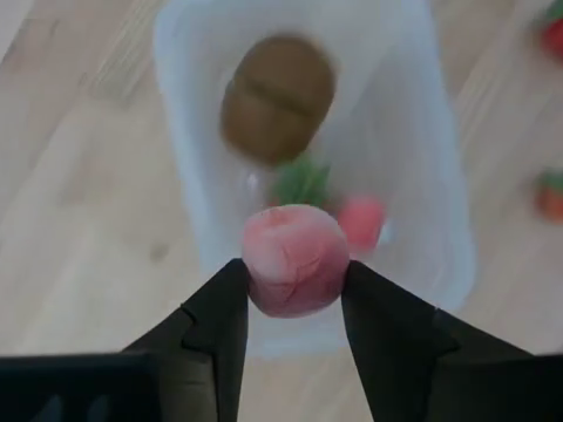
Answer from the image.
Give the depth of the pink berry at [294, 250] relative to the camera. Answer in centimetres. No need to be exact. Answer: 10
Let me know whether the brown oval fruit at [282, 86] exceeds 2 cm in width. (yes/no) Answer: Yes.
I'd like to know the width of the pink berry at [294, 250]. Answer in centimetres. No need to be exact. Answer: 3
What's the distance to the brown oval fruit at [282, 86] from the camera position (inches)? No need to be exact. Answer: 7
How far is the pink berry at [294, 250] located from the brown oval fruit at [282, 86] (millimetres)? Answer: 101
